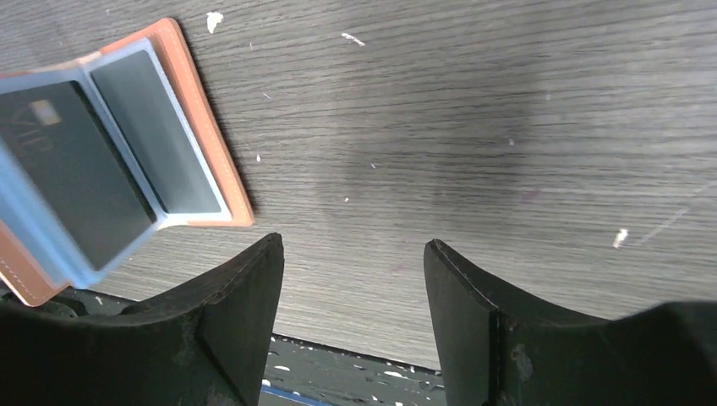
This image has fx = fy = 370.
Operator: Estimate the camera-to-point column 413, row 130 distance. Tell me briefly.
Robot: It's about 146 mm away.
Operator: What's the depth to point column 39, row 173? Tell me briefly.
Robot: Around 162 mm.
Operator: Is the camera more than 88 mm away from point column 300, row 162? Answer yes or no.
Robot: yes
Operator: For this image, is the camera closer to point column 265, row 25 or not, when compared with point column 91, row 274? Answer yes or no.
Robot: yes
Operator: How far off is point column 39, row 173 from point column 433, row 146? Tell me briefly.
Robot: I'd say 174 mm.
